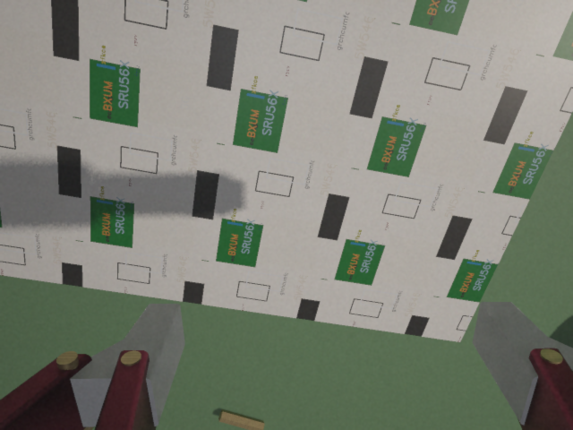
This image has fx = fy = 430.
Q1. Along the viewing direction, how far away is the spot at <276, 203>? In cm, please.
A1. Maybe 22.6cm.

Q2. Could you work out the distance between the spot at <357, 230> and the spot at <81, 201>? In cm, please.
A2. It's about 14.8cm.

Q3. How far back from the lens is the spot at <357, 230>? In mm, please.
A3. 234mm or so.

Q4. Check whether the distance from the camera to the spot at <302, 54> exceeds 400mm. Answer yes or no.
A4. No.

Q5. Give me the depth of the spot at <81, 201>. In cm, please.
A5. Approximately 22.4cm.

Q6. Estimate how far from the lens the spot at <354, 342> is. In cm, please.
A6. Somewhere near 27.0cm.

